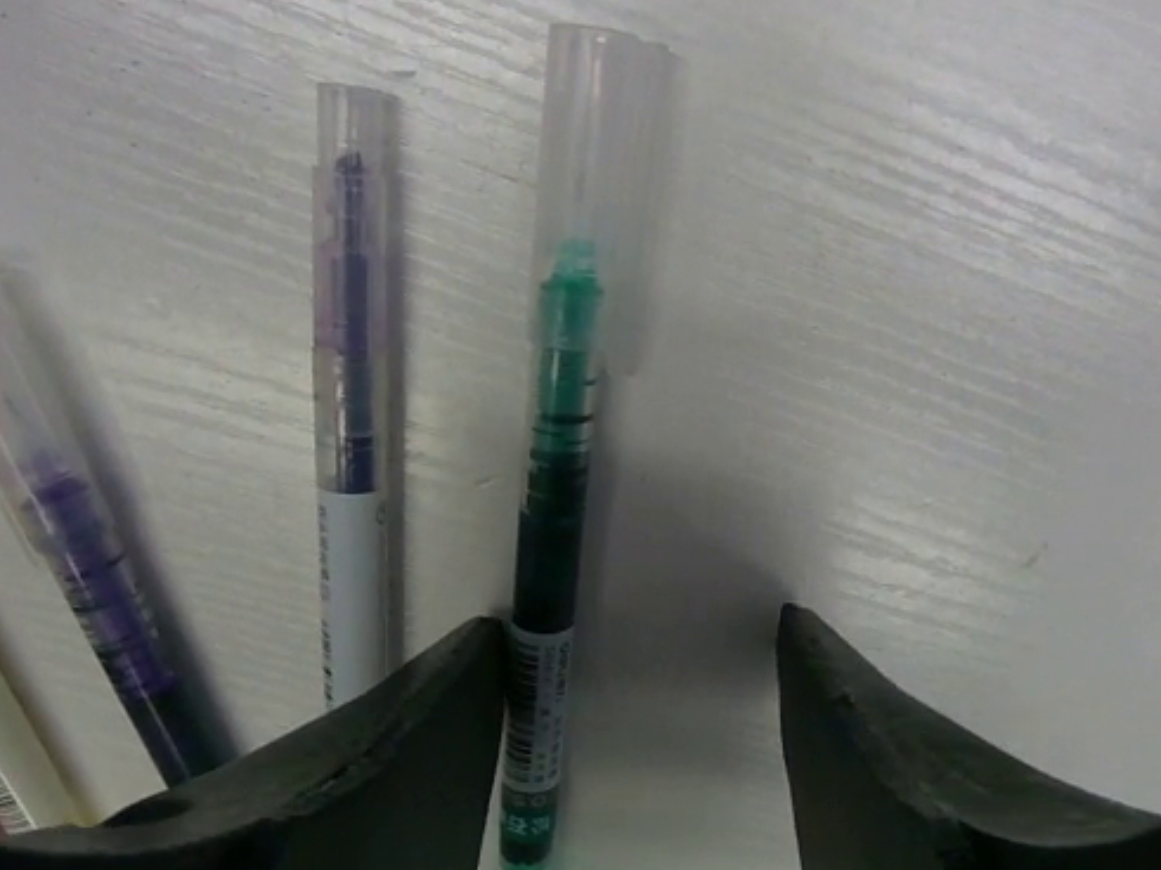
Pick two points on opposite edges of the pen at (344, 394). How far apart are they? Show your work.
Physical size ≈ 1.0 cm
Endpoints: (316, 394), (386, 395)
Size in the image = √((386 − 316)² + (395 − 394)²) = 70 px
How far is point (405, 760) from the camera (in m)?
0.091
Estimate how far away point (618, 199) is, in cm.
12.4
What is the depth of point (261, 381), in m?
0.131
